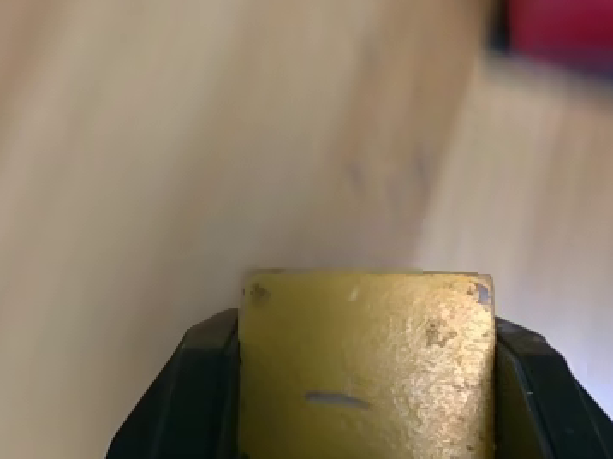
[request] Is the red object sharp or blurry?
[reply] The red object is blurry.
[request] Please tell me the depth of the surface at x=334, y=223 as seen from the camera.
[reply] 0.196 meters
[request] Depth to the surface at x=185, y=245, please.
[reply] 0.200 meters
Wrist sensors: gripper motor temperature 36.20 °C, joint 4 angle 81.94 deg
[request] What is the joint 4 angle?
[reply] 81.94 deg
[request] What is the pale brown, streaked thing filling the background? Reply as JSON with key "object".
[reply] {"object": "wooden surface"}
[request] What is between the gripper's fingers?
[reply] A worn, gold-coloured block-like object is between the dark fingers.
